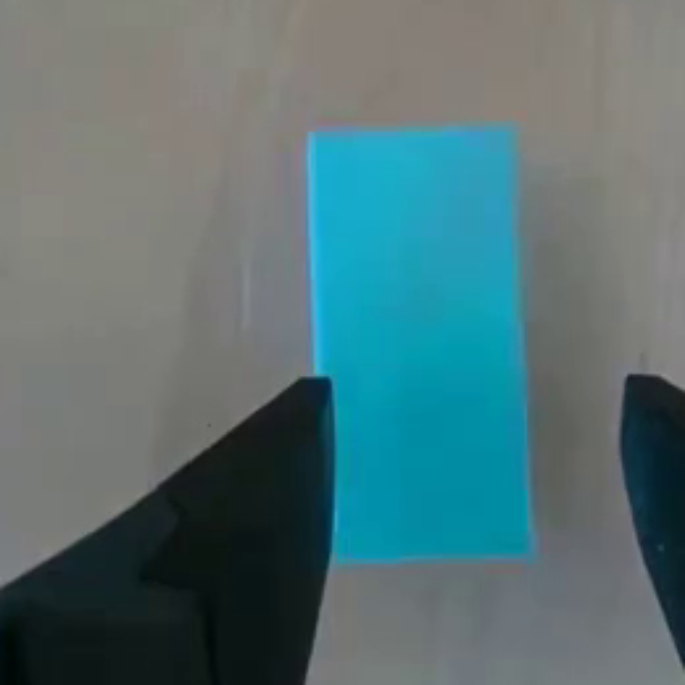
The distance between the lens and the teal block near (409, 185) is 0.117 m.
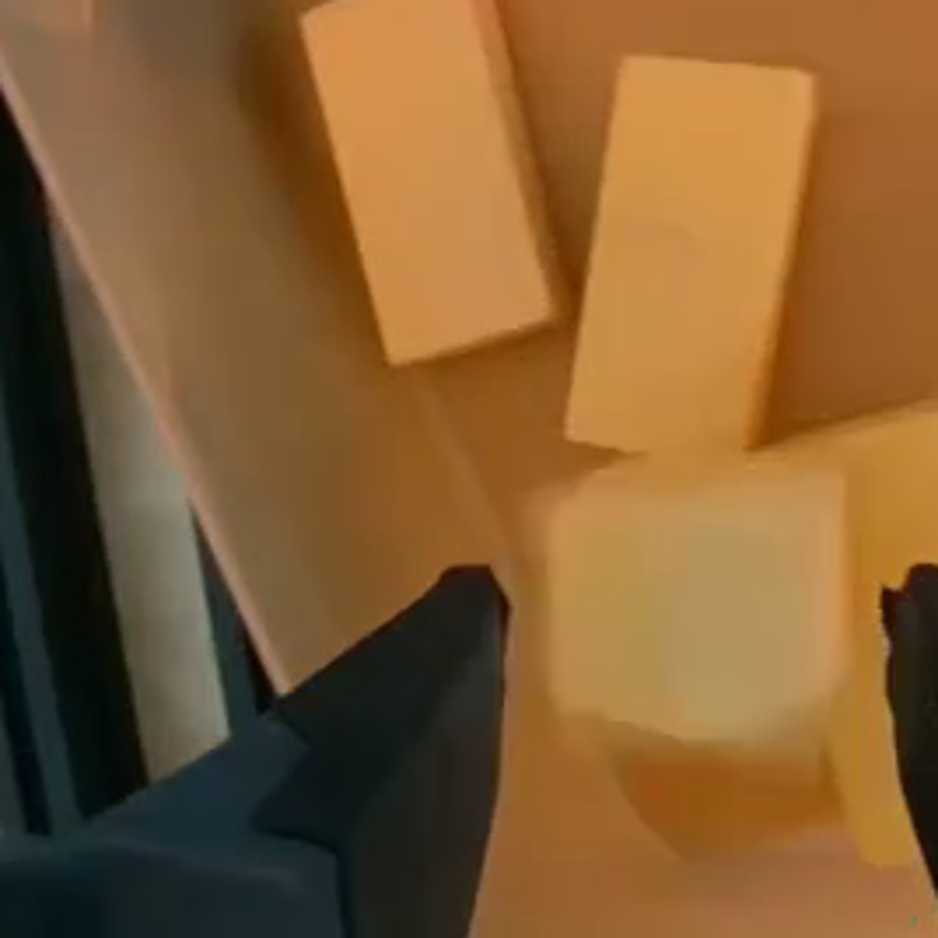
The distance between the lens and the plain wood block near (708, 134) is 0.172 m.
